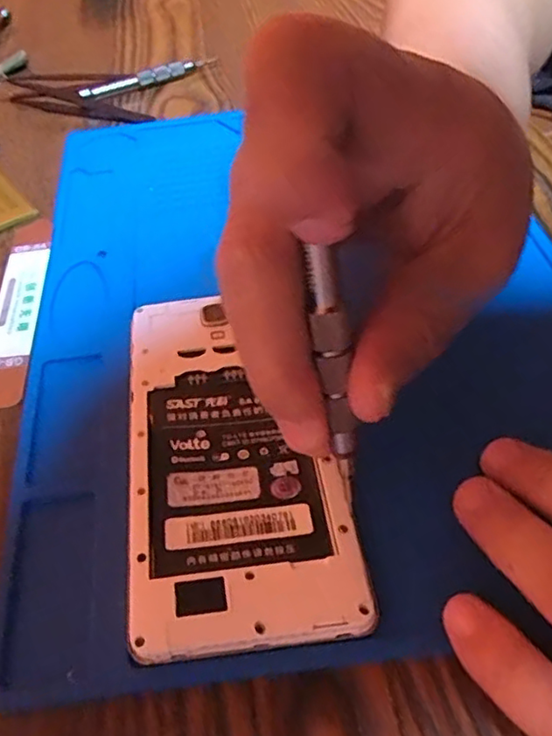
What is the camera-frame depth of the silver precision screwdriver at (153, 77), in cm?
42.1
